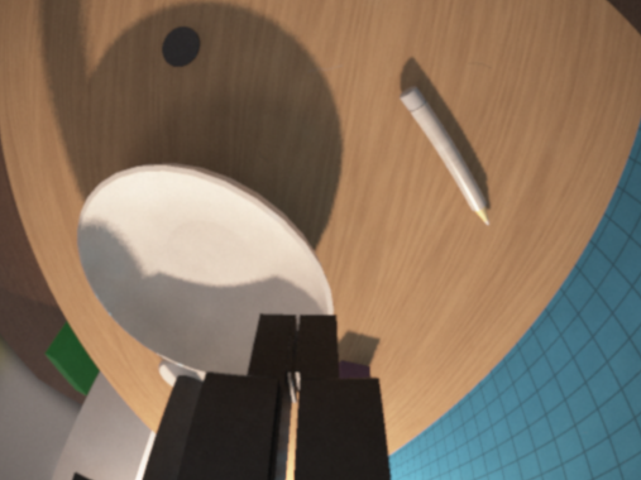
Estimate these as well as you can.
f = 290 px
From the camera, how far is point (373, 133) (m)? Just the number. 0.151
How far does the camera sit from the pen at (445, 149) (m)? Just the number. 0.142
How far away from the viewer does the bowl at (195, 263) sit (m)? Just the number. 0.203
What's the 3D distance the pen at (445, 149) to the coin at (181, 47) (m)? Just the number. 0.158
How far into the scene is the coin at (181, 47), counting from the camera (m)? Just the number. 0.123
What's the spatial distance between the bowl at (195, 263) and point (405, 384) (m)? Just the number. 0.261
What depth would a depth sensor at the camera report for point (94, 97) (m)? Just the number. 0.136
